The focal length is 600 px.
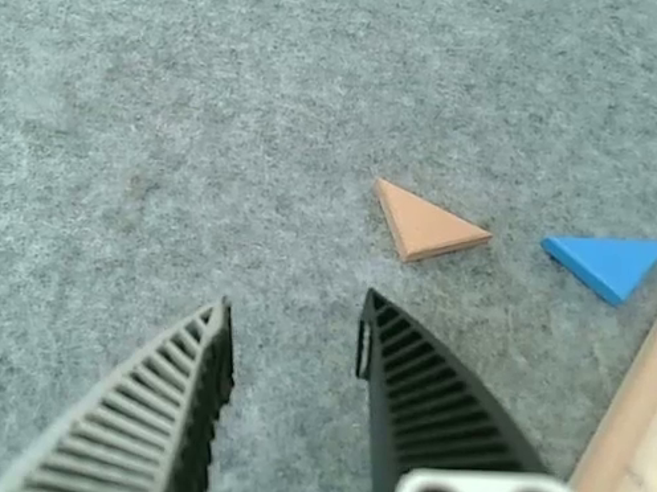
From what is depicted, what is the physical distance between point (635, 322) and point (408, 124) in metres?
0.120

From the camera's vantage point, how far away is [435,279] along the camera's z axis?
23.4 centimetres

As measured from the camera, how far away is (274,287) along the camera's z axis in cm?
22.1

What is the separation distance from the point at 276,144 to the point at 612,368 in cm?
15.5

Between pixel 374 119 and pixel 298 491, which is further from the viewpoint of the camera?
pixel 374 119

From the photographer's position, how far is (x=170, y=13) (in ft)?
0.918

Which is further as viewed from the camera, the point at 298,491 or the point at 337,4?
the point at 337,4

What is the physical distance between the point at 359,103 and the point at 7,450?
19.2 centimetres

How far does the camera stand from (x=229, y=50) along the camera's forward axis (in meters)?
0.272

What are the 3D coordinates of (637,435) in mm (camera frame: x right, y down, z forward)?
(101, 62, 206)

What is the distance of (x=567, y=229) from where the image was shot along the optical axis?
0.843ft

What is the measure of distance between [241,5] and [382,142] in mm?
101

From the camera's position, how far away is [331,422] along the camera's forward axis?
202 millimetres

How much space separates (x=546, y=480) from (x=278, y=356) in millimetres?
138

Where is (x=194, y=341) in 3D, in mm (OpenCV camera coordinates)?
(-25, 18, 113)

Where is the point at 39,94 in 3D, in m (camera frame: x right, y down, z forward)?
(-0.121, -0.063, 0.244)

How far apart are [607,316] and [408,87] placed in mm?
130

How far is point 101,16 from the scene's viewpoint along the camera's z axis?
27.2cm

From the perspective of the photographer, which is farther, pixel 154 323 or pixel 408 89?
pixel 408 89

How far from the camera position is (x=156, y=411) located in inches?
3.75

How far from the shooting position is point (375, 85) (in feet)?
0.919
